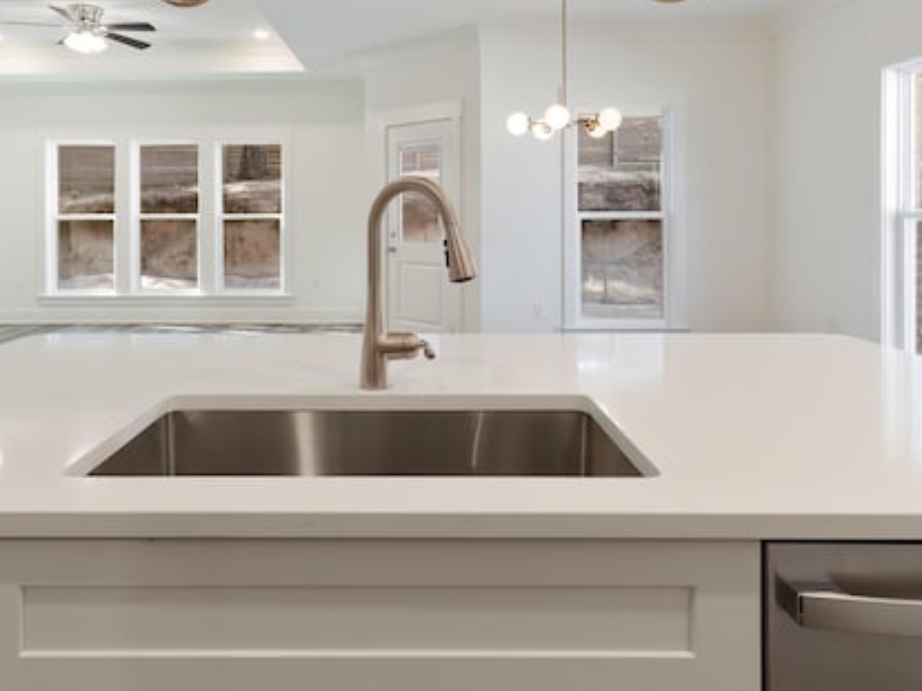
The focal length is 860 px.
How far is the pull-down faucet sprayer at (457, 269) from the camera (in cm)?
138.5
